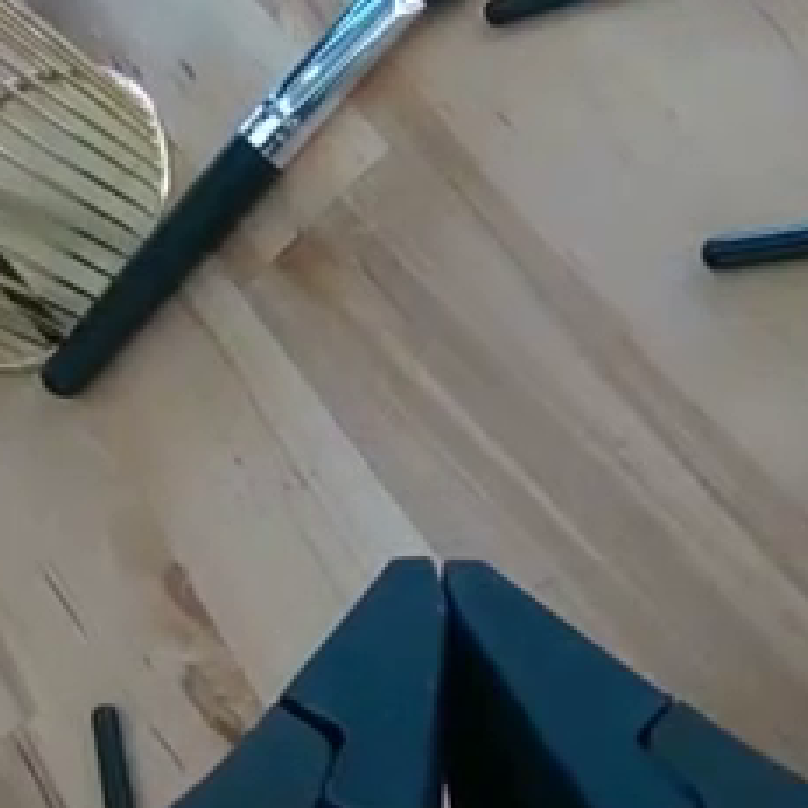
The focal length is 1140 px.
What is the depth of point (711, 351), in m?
0.20
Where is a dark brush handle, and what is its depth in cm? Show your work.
Location: (236, 180)
Endpoints: (50, 389), (261, 151)
Size in the image = sqrt((261 - 50)**2 + (389 - 151)**2) = 318 px
Real size ~ 6.9 cm
Distance = focal length * real size / size in the image = 1140 * 6.9 / 318 = 24.7 cm
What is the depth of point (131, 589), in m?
0.24
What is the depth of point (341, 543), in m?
0.22
